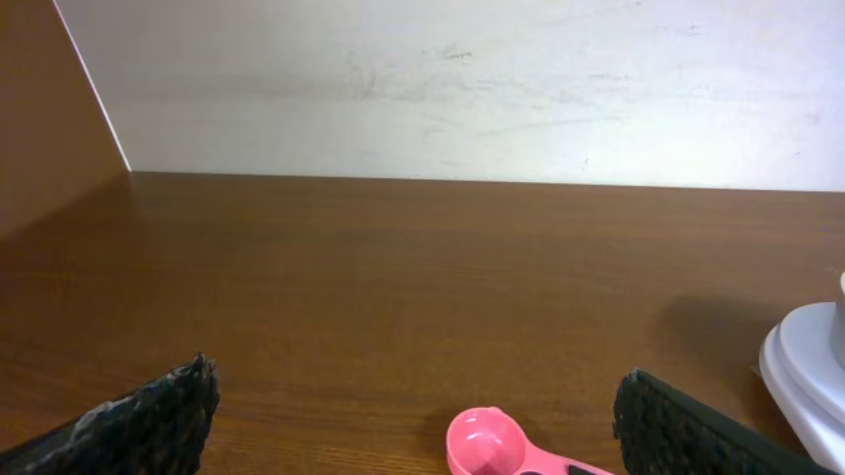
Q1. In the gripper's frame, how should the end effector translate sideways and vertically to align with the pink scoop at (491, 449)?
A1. Right: 4.2 cm, then down: 15.3 cm

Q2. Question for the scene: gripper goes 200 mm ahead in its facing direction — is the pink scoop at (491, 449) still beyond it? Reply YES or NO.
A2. NO

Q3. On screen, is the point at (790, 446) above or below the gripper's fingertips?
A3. Below

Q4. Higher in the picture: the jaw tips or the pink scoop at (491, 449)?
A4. The jaw tips

